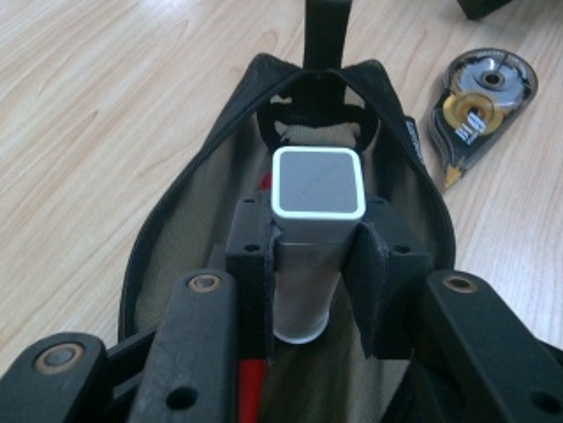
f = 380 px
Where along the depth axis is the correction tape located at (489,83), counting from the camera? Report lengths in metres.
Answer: 0.214
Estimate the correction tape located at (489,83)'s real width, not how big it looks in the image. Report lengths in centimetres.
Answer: 4.0
